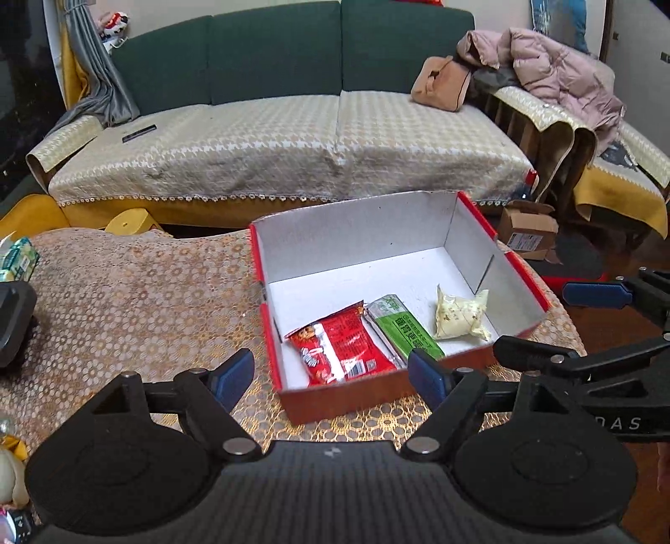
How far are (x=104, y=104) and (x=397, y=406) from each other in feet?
5.93

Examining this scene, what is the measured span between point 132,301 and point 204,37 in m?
1.38

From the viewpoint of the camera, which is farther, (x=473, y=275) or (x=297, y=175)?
(x=297, y=175)

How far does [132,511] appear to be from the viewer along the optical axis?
0.03m

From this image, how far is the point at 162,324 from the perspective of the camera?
386 millimetres

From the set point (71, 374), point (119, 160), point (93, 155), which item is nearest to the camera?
point (71, 374)

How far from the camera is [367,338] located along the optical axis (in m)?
0.33

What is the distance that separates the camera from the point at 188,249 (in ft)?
1.58

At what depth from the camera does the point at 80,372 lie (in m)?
0.33

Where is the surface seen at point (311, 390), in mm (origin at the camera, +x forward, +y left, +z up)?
(220, 15, -81)

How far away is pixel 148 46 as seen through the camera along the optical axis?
3.416 feet

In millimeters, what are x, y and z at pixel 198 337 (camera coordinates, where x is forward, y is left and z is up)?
(372, 171, -75)

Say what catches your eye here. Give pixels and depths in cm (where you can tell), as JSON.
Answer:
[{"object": "red box", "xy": [423, 226], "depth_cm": 42.3}, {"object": "pink puffer jacket", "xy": [557, 70], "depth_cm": 75.5}, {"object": "pale yellow wrapped snack", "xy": [458, 315], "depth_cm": 33.8}, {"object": "tan bag", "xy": [441, 84], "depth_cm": 100.7}, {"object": "gold lace cloth", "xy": [138, 301]}, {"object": "red packet", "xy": [339, 347], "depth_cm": 32.6}]

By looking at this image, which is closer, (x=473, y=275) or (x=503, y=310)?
(x=503, y=310)

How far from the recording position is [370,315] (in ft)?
1.21

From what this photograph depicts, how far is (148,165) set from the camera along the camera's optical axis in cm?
89.6

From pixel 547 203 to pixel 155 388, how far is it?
1.38m

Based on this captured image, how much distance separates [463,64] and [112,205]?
5.139 feet
